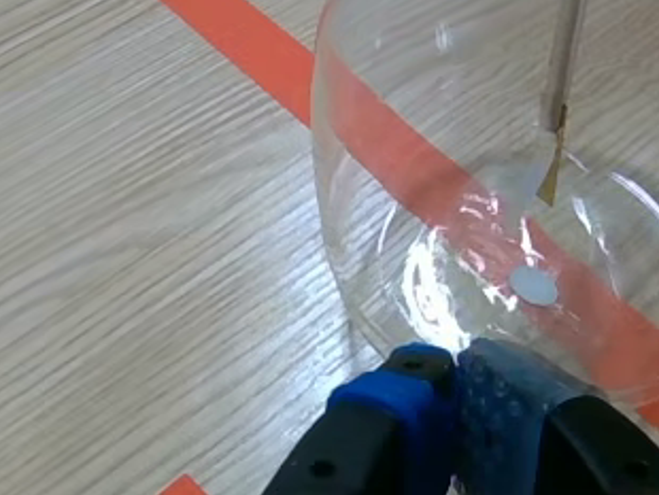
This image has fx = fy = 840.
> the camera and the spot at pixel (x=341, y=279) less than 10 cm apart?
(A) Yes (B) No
B
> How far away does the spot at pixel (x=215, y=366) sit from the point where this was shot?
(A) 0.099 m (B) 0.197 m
B
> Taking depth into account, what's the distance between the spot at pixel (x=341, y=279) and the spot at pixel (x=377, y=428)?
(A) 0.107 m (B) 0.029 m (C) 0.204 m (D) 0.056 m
A
